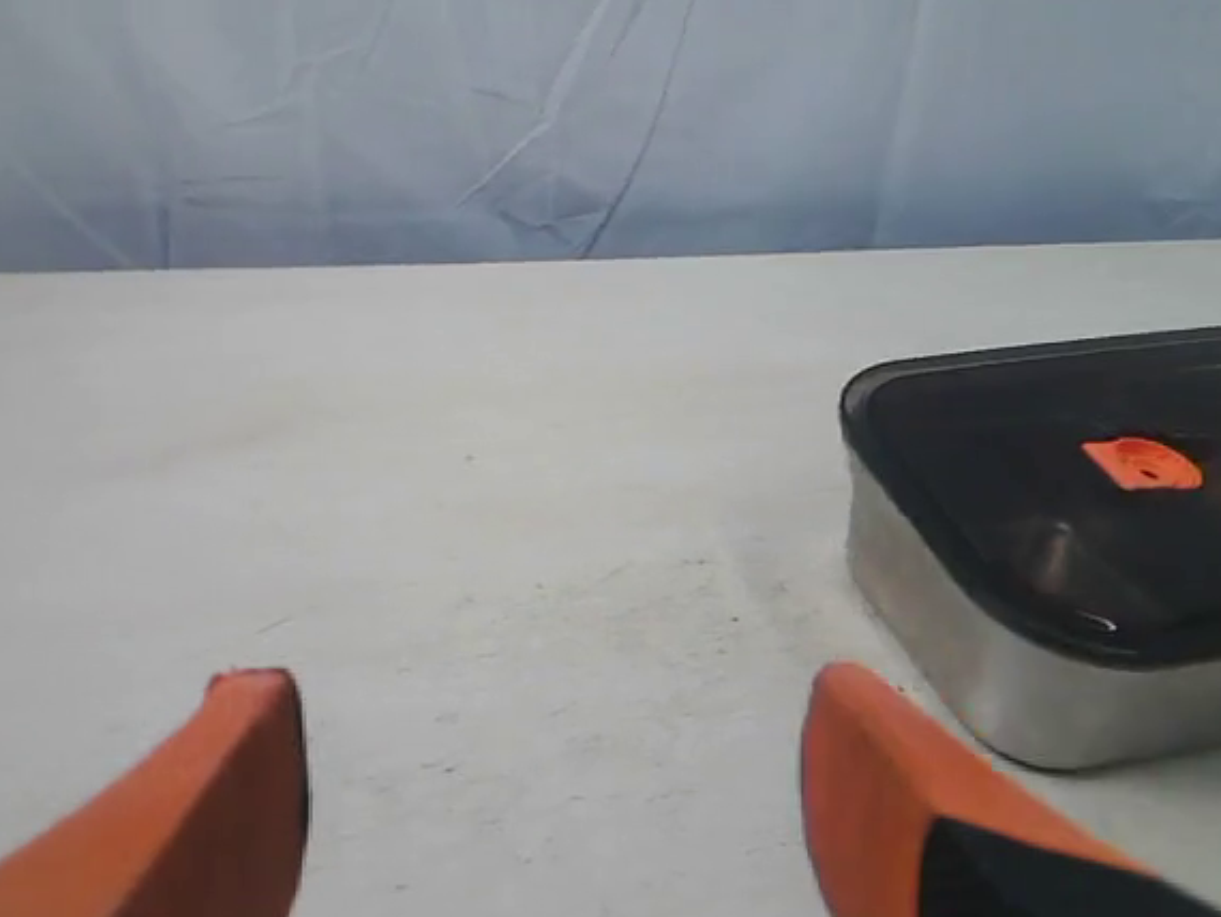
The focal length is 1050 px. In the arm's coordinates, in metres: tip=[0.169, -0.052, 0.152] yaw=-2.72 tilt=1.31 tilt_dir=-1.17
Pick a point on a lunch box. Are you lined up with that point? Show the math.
Lunch box: at (975, 673)
Going straight down, the gripper lands: below the picture
Gap right in the picture ≈ 0.149 m
Gap up in the picture ≈ 0.160 m
Picture right, in the arm's axes = (cos(yaw), sin(yaw)) = (cos(-2.72), sin(-2.72)) = (-0.912, -0.409)
Picture up, in the arm's axes = (-sin(yaw), cos(yaw)) = (0.409, -0.912)
Move = gap right · picture right + gap up · picture up = 0.149 · (-0.912, -0.409) + 0.160 · (0.409, -0.912) = (-0.070, -0.207) m
New position = tip + move = (0.169, -0.052) + (-0.070, -0.207) = (0.099, -0.259) m
Length of the move = √((-0.070)² + (-0.207)²) = 0.219 m
Lined up (within 0.02 m)? 0.219 ≥ 0.02, so no
